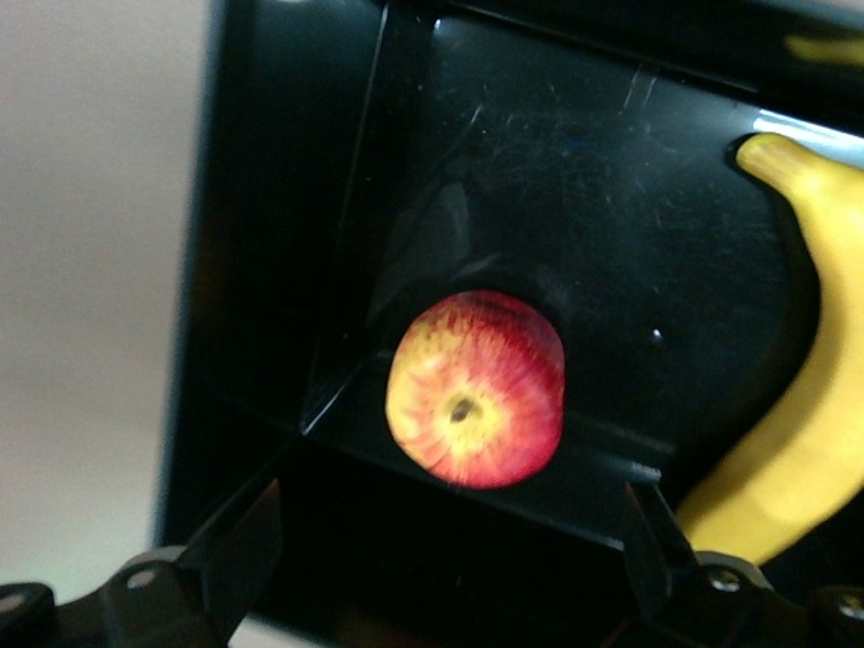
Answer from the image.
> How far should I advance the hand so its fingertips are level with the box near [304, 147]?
6.1 cm
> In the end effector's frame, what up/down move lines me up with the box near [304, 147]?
up 11.0 cm
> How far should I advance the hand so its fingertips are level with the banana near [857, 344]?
5.2 cm
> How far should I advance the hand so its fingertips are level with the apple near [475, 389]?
4.3 cm
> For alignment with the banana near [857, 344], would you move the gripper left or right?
right
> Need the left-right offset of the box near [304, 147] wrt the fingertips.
left 5.8 cm
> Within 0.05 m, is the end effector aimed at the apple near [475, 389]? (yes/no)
yes
